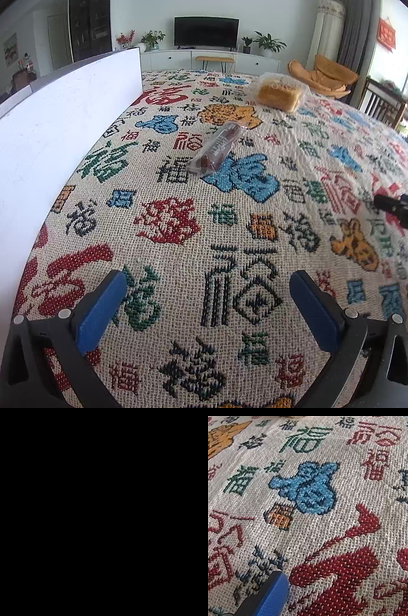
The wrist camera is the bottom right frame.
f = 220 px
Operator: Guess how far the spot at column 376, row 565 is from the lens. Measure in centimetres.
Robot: 11.8 cm
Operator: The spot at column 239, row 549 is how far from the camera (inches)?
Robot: 5.6 in
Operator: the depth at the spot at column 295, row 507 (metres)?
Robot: 0.157 m
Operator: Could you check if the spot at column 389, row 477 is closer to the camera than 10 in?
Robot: yep
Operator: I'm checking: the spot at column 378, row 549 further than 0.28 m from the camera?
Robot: nope
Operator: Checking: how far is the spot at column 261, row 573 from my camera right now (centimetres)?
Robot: 12.9 cm
